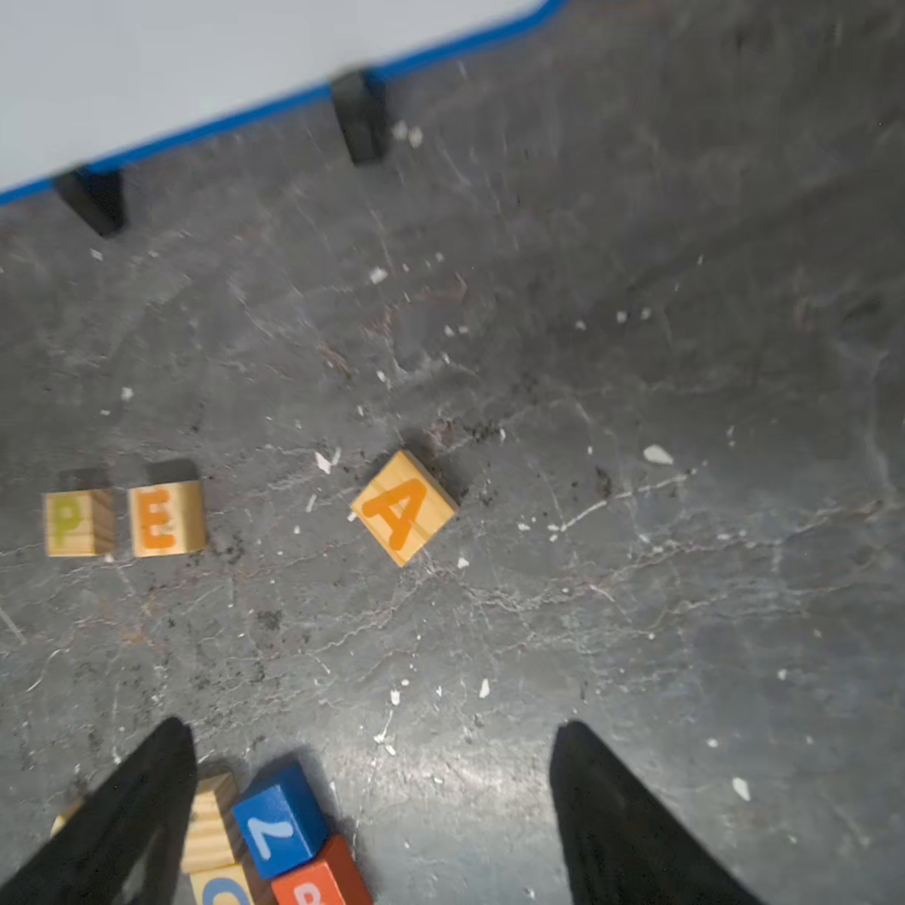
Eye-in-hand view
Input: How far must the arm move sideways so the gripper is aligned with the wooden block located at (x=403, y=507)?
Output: right 7 millimeters
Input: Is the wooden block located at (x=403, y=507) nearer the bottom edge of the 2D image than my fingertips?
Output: no
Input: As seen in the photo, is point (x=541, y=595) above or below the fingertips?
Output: above
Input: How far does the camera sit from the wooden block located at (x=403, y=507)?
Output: 190 millimeters
